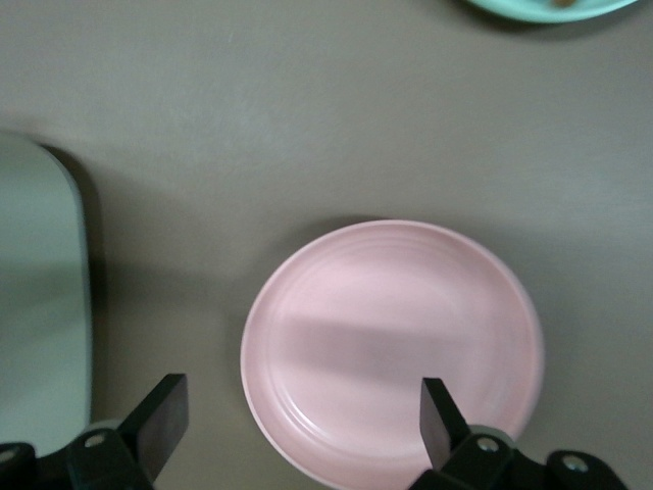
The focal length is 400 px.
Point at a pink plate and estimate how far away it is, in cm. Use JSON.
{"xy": [384, 305], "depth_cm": 27.5}
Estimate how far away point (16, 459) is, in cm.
9.5
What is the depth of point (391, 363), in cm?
28.3
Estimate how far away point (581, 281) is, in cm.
27.1
